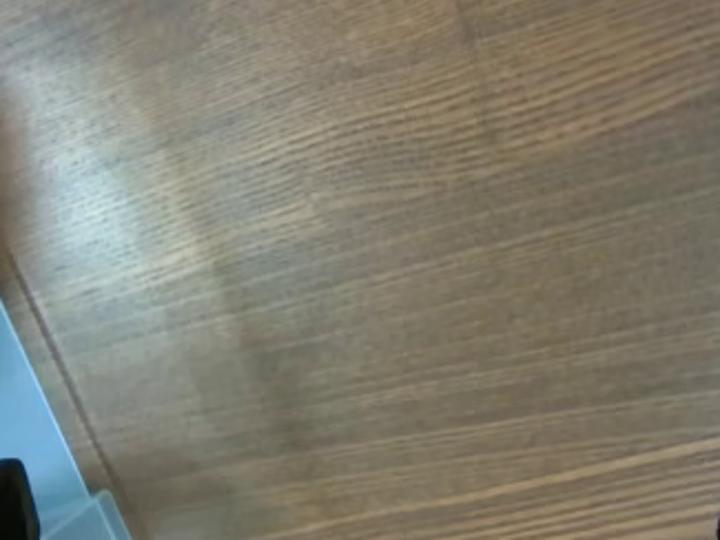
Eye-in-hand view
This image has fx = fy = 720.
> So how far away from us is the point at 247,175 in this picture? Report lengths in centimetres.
28.4 cm
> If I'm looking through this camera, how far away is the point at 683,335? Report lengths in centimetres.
25.5 cm
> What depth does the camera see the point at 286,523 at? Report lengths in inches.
12.3 in
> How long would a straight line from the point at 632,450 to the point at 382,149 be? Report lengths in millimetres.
147 mm
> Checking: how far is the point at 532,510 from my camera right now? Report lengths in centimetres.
28.3 cm
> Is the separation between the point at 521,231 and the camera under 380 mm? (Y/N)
Y
